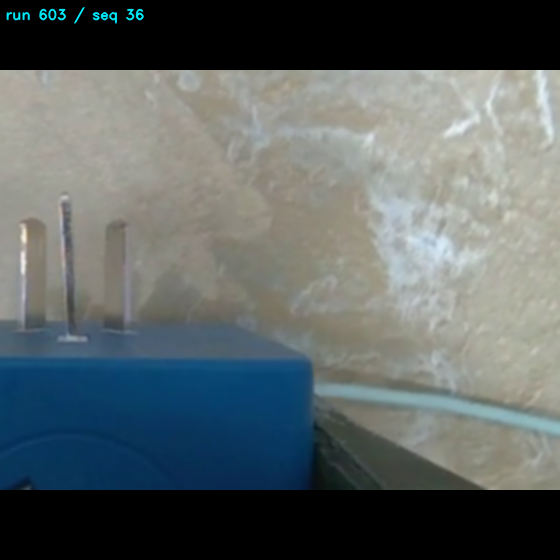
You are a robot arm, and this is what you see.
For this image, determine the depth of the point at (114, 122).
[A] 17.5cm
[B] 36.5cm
A
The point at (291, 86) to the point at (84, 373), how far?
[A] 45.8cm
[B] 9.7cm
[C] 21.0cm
B
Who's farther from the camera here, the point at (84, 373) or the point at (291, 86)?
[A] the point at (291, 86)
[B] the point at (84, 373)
A
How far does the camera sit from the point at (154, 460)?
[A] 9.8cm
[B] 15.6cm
A
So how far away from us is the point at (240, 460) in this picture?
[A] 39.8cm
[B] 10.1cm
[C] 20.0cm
B
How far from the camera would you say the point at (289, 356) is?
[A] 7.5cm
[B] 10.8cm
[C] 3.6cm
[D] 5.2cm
B
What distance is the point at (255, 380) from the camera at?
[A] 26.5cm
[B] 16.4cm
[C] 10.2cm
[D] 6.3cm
C
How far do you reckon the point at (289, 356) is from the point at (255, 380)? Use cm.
0.8cm
